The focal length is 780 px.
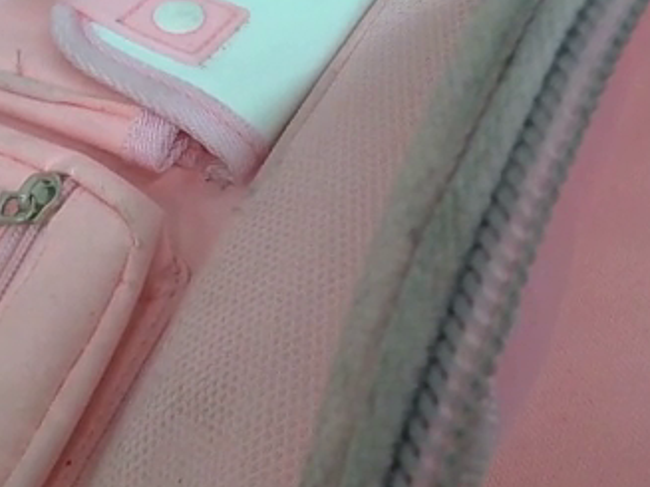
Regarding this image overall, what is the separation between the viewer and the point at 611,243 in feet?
0.533

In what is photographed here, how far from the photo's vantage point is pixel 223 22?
0.195m

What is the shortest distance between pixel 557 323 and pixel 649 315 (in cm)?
1.8

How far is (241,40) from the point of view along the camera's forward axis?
192mm

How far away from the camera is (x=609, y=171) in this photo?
0.169 metres

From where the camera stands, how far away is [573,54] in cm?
6.9

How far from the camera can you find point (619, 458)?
14.0 cm

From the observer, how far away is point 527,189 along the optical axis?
6.5 centimetres

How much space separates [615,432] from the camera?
0.143 metres

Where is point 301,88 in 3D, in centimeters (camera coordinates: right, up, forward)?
(-0.6, 3.6, 18.4)

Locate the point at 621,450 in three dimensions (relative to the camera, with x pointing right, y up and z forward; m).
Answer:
(0.054, -0.038, 0.141)

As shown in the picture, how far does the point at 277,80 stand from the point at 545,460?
0.103 m

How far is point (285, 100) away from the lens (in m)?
0.183

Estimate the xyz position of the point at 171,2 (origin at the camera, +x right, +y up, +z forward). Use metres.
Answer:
(-0.039, 0.060, 0.200)
